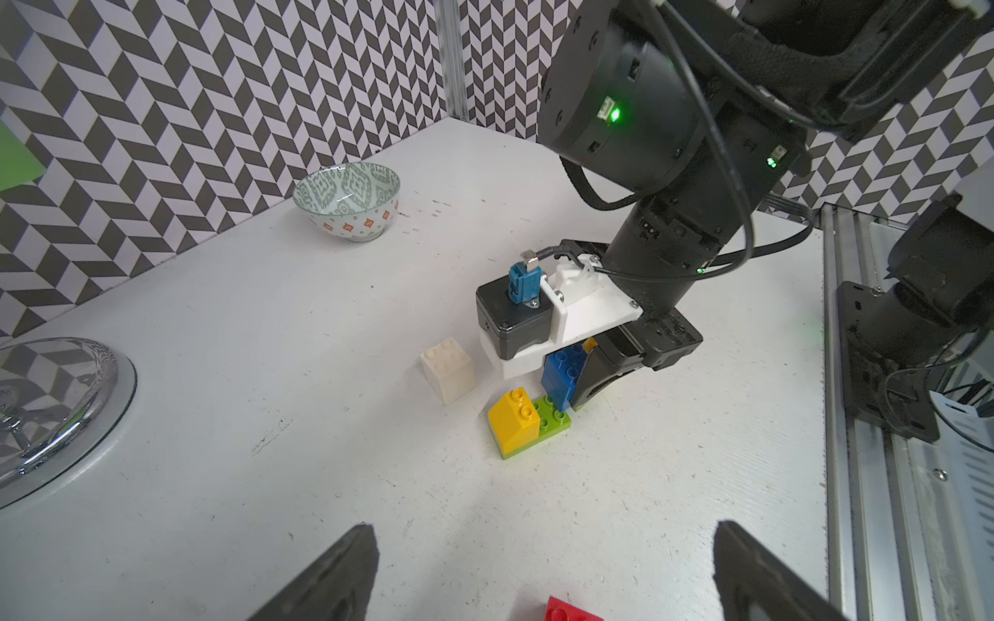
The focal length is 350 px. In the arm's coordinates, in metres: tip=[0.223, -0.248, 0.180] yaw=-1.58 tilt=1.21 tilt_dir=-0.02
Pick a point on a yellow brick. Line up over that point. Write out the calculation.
Yellow brick: at (512, 417)
Where the gripper would land: (518, 606)
Gap right in the image ≈ -0.005 m
Gap up in the image ≈ 0.104 m
Image right, in the arm's axes = (cos(yaw), sin(yaw)) = (cos(-1.58), sin(-1.58)) = (-0.009, -1.000)
Image up, in the arm's axes = (-sin(yaw), cos(yaw)) = (1.000, -0.009)
Move = gap right × image right + gap up × image up = -0.005 × (-0.009, -1.000) + 0.104 × (1.000, -0.009) = (0.104, 0.004) m
New position = tip + move = (0.223, -0.248) + (0.104, 0.004) = (0.327, -0.244) m
Distance to move = √(0.104² + 0.004²) = 0.104 m
Already lined up (within 0.02 m)? 0.104 ≥ 0.02, so no
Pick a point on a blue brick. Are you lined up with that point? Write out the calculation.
Blue brick: at (571, 369)
Where the gripper would land: (518, 606)
Gap right in the image ≈ 0.040 m
Gap up in the image ≈ 0.132 m
Image right, in the arm's axes = (cos(yaw), sin(yaw)) = (cos(-1.58), sin(-1.58)) = (-0.009, -1.000)
Image up, in the arm's axes = (-sin(yaw), cos(yaw)) = (1.000, -0.009)
Move = gap right × image right + gap up × image up = 0.040 × (-0.009, -1.000) + 0.132 × (1.000, -0.009) = (0.132, -0.041) m
New position = tip + move = (0.223, -0.248) + (0.132, -0.041) = (0.355, -0.289) m
Distance to move = √(0.132² + (-0.041)²) = 0.138 m
Lined up (within 0.02 m)? 0.138 ≥ 0.02, so no
